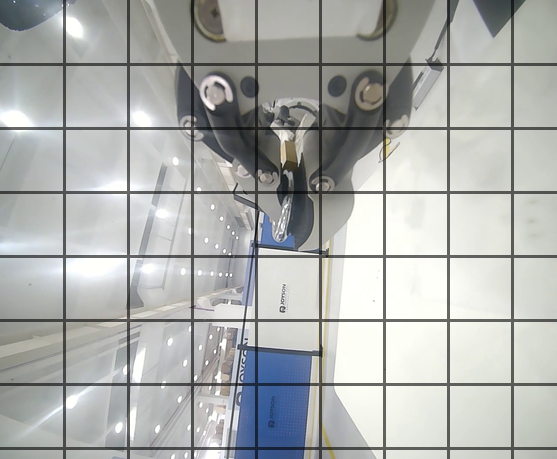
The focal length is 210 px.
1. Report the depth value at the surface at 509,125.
Roughly 0.20 m from the viewpoint.
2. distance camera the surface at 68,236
Somewhere near 2.61 m.
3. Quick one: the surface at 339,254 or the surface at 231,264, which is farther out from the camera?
It would be the surface at 231,264.
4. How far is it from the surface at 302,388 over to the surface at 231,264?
Approximately 4.63 m.
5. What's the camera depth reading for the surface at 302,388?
The surface at 302,388 sits about 2.75 m away.
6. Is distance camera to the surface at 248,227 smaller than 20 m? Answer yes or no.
yes
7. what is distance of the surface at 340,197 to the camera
Roughly 0.10 m.
